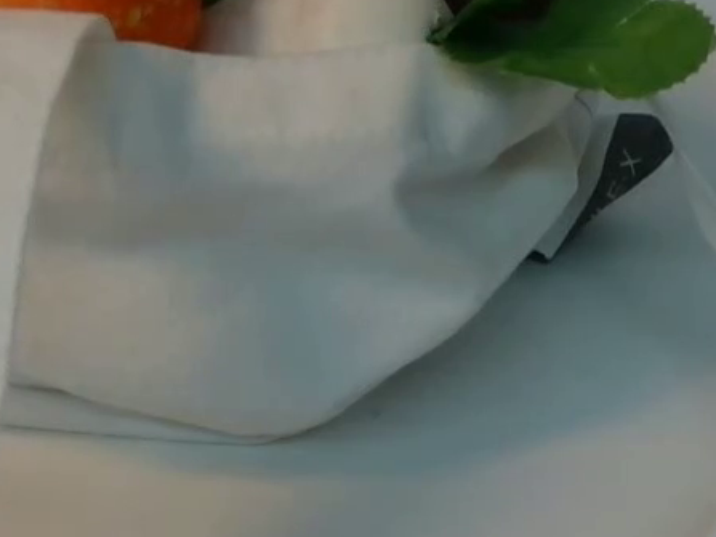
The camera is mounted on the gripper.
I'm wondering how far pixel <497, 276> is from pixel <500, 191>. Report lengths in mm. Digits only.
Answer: 21
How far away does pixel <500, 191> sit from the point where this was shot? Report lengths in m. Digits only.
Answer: 0.347
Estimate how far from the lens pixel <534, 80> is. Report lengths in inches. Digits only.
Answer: 13.2
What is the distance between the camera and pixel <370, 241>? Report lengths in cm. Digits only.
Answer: 33.3
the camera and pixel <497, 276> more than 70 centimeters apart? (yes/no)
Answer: No
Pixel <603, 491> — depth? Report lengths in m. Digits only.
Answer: 0.348
